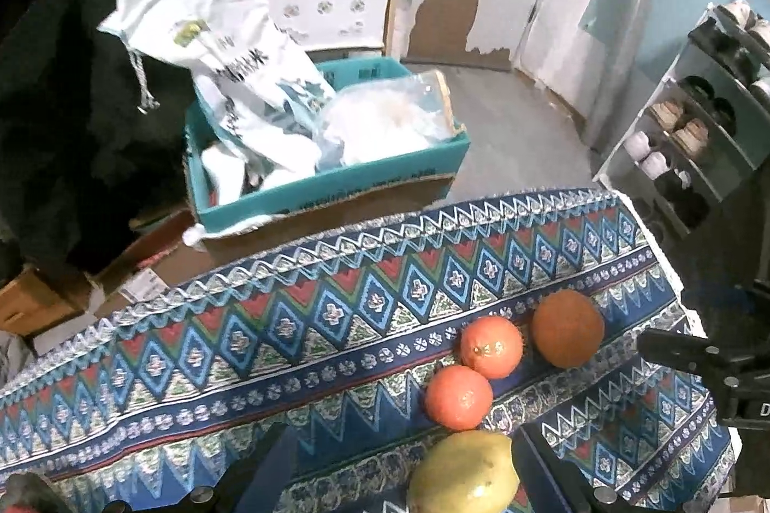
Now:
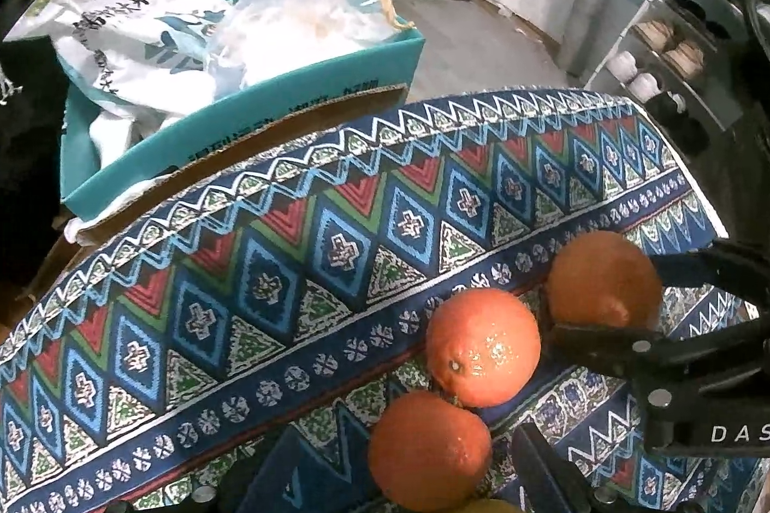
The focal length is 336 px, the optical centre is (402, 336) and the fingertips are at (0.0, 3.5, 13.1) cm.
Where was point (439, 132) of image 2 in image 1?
[477, 224]
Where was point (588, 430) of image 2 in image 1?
[556, 415]
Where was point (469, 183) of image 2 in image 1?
[492, 257]
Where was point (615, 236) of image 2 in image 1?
[581, 297]
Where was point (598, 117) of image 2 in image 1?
[586, 211]
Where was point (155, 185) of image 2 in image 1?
[271, 221]
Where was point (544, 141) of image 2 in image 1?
[543, 230]
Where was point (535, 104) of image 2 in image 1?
[541, 203]
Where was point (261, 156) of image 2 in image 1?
[370, 224]
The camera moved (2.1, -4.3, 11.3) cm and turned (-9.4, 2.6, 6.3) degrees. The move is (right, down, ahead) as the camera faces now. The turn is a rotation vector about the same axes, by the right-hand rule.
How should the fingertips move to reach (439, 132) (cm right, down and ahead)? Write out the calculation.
Same point in image 1: (477, 224)
Lens distortion: too large to triangulate
Estimated depth ≈ 15.8 cm
Right of the camera ≈ 2.0 cm
Down from the camera ≈ -11.2 cm
From the fingertips = (right, down, depth) − fingertips = (2.0, -11.2, 15.8) − (0.0, 3.5, 13.1) = (2.0, -14.7, 2.7) cm
Between the fingers? no
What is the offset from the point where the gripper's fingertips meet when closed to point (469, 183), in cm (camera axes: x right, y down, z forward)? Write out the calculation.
Same point in image 1: (492, 257)
Lens distortion: small
With the camera's turn undone = (492, 257) rotated by (9.4, -2.6, -6.3) degrees = (468, 188)
Parallax in y = 188 − 183 = 5 px, too small to triangulate
Estimated depth ≈ 16.6 cm
Right of the camera ≈ 3.7 cm
Down from the camera ≈ -8.3 cm
From the fingertips = (right, down, depth) − fingertips = (3.7, -8.3, 16.6) − (0.0, 3.5, 13.1) = (3.7, -11.8, 3.5) cm
Between the fingers? no
